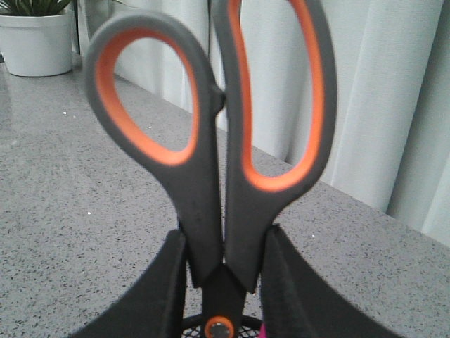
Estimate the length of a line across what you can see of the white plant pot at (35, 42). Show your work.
Real size ≈ 12.8 cm
Opposite edges: (35, 17), (36, 76)
Size in the image = √((36 - 35)² + (76 - 17)²) = 59 px
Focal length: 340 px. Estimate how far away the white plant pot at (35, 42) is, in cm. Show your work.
Distance from the camera = focal length · real size / size in the image = 340 · 12.8 / 59 = 73.8 cm
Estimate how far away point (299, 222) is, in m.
0.381
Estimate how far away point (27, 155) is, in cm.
46.9
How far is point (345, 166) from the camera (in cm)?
42.4
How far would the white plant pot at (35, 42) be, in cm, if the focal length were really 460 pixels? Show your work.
Distance from the camera = focal length · real size / size in the image = 460 · 12.8 / 59 = 99.8 cm
